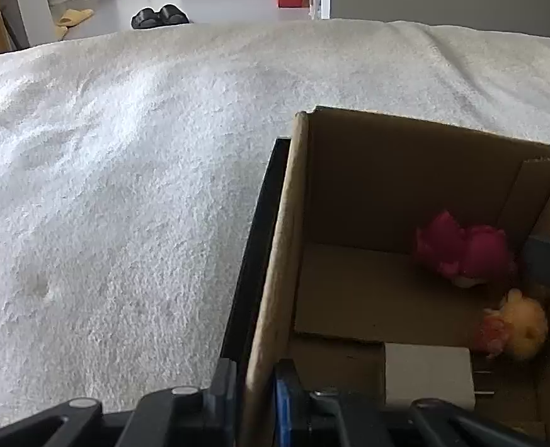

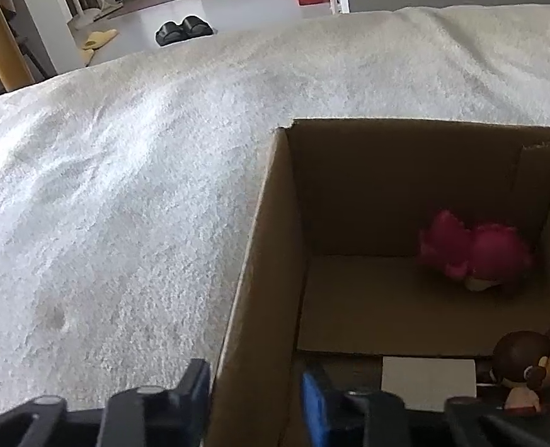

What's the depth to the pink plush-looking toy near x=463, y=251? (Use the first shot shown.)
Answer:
Close to 22.7 cm.
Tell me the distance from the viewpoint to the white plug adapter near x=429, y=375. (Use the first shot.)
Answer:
19.3 cm or so.
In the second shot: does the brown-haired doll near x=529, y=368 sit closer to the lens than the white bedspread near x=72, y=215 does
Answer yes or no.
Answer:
Yes
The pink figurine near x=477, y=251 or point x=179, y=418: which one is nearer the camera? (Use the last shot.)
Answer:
Point x=179, y=418 is the nearer one.
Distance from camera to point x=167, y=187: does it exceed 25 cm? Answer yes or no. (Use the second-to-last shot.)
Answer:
Yes
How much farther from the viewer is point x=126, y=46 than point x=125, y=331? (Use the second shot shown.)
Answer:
179.4 cm more distance.
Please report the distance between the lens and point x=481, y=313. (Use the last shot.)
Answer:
21.6 cm, roughly.
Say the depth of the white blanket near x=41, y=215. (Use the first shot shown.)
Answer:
Looks like 31.7 cm.
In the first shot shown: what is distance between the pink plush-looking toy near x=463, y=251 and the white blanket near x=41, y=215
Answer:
They're about 28.5 cm apart.
